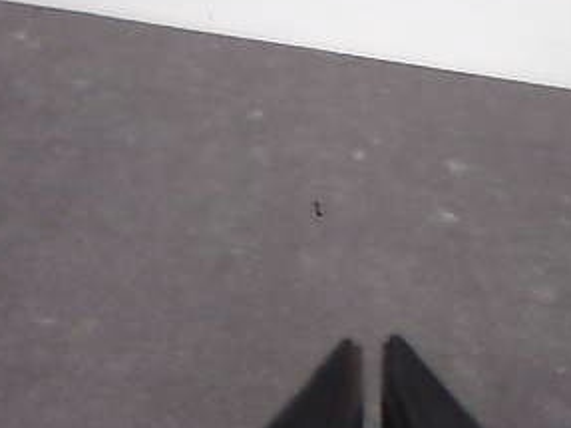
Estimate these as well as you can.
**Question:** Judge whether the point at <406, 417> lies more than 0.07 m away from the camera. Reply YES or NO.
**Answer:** YES

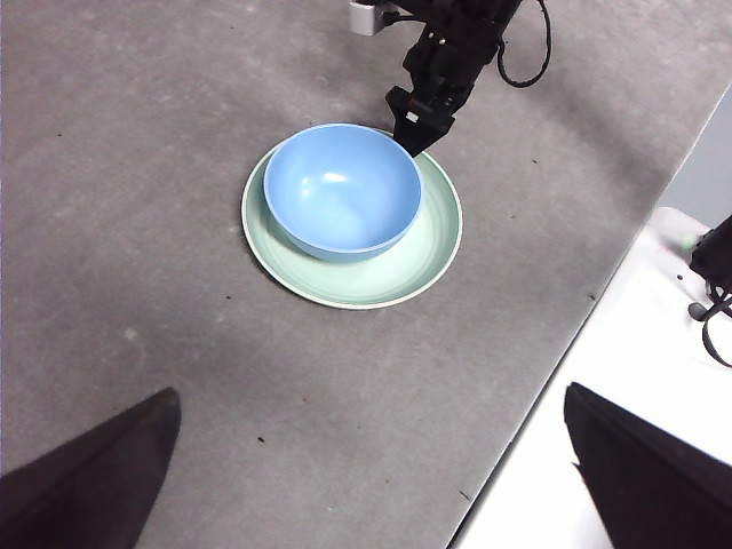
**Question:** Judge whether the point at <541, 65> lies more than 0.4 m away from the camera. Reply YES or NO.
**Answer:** YES

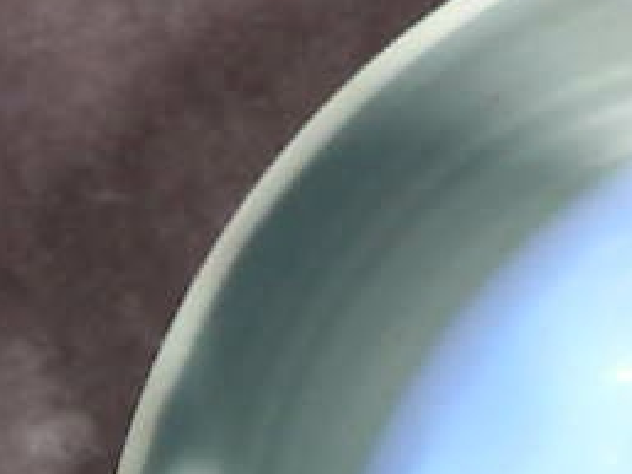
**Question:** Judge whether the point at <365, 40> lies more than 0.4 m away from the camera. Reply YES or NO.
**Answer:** NO

